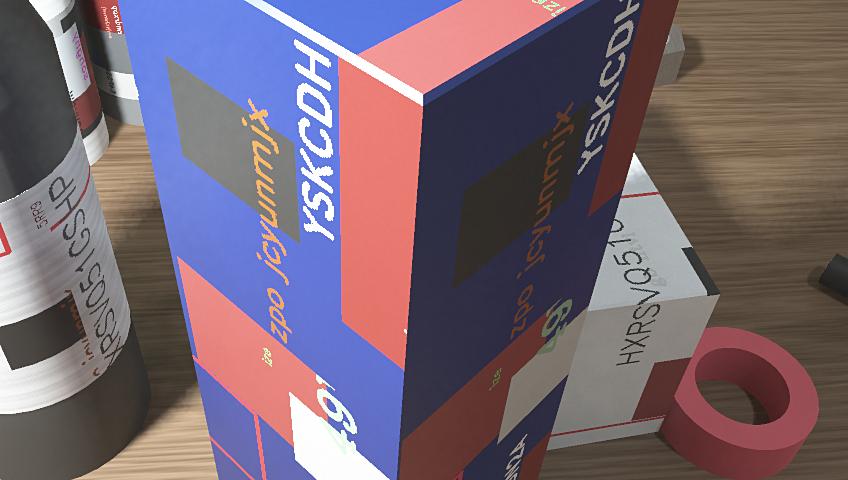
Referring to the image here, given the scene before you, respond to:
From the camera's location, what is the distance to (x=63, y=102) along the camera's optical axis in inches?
8.19

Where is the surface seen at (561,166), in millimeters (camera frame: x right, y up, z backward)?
(22, 12, -137)

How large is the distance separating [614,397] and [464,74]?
0.20m

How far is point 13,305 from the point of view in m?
0.22

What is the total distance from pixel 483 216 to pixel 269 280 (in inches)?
1.75

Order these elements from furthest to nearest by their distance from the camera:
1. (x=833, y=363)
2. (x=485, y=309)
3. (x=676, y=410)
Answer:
(x=833, y=363) → (x=676, y=410) → (x=485, y=309)

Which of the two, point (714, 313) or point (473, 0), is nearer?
point (473, 0)

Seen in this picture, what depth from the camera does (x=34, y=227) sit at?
0.21 meters

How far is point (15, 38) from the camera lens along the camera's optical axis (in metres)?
0.19

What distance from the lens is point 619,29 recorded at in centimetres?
12.6

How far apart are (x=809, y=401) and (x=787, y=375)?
11 millimetres

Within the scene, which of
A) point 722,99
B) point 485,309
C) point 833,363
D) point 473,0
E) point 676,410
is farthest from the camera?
point 722,99

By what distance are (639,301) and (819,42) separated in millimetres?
329

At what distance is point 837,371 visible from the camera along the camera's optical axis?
325 millimetres

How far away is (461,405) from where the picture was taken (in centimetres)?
16.0

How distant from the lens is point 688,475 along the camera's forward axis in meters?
0.29

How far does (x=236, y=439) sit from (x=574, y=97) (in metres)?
0.13

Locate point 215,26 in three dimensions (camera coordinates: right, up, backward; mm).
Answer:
(-29, 30, -119)

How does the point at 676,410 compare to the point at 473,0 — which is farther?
the point at 676,410

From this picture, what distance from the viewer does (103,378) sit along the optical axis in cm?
25.8

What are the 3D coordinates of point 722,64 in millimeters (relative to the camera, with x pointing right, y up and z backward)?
(164, 97, -473)

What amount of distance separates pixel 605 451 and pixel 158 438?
151 millimetres

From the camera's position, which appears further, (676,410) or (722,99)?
(722,99)
